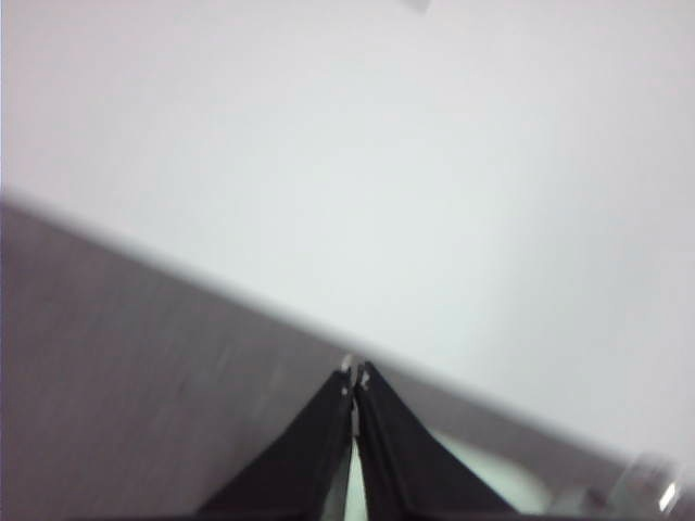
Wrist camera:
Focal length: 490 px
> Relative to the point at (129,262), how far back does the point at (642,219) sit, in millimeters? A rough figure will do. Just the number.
145
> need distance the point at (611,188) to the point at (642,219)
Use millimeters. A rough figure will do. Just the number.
78
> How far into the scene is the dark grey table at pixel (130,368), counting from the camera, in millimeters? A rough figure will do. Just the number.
442
